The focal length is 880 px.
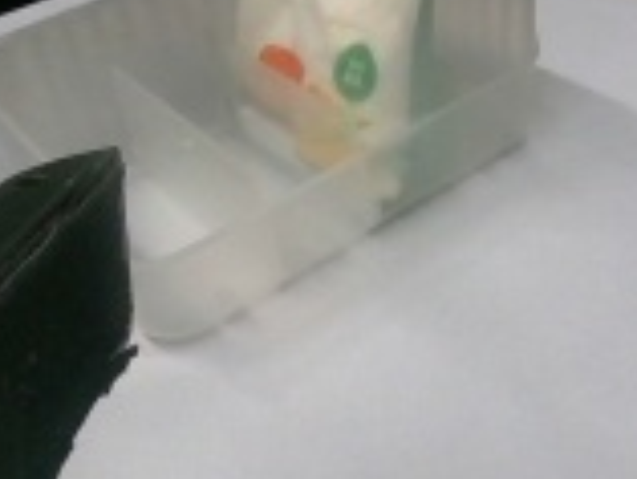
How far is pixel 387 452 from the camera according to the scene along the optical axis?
307 mm

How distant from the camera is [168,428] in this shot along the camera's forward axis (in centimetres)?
32.9

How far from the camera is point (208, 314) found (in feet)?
1.164

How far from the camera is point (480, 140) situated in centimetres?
40.4

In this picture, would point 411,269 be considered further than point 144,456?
Yes

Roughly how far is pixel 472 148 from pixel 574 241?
0.064 meters

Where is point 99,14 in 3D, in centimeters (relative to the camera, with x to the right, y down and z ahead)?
(-10.2, -10.6, 41.5)

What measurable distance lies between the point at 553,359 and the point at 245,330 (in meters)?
0.122

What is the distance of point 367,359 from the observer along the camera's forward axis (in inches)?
13.43

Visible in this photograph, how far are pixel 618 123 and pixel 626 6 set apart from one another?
0.451ft

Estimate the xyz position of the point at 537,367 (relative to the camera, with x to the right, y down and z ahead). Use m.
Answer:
(0.081, 0.047, 0.325)

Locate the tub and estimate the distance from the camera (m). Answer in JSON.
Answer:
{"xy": [192, 180], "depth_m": 0.407}

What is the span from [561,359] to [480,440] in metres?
0.048

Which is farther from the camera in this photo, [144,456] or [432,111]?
[432,111]

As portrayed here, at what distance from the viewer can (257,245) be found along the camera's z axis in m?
0.347

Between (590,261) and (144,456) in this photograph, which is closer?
(144,456)

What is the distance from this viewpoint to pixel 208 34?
1.474ft

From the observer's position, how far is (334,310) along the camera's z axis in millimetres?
362
